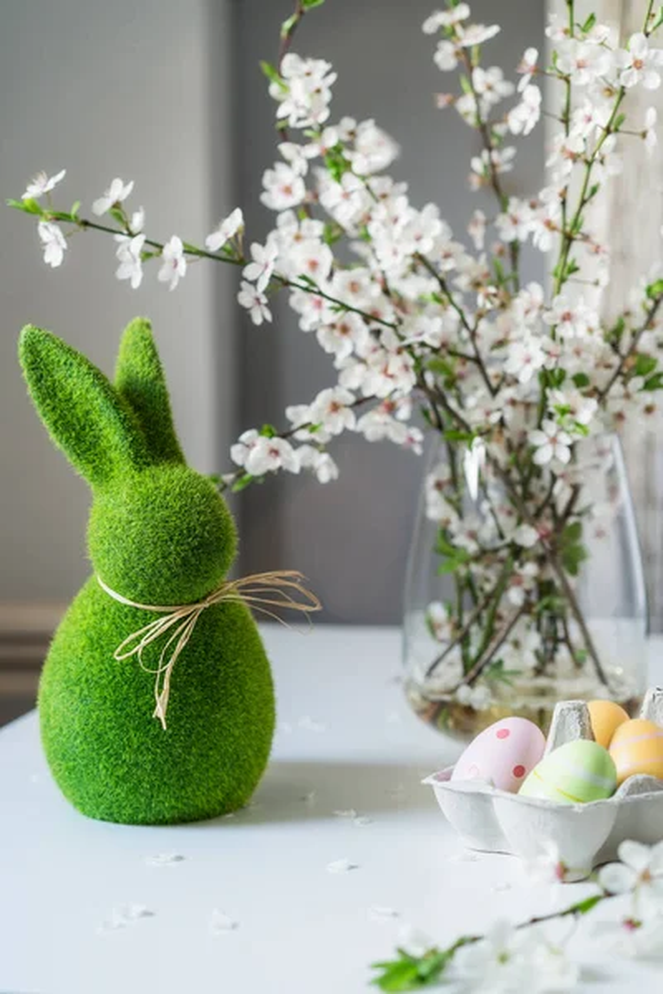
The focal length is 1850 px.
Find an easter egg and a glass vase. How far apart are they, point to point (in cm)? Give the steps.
Easter egg: at (572, 774), depth ≈ 102.4 cm
Glass vase: at (522, 587), depth ≈ 127.2 cm
Difference in the image plane ≈ 9.2 cm
Depth difference = 127.2 - 102.4 = 24.8 cm
Straight-line distance = √(difference in the image plane² + depth difference²) = √(9.2² + 24.8²) = 26.5 cm
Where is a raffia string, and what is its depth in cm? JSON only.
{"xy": [188, 617], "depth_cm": 111.7}
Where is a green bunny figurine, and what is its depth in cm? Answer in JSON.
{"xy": [145, 569], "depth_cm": 109.4}
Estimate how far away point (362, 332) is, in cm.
120.5
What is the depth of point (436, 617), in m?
1.304
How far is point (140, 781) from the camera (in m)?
1.111
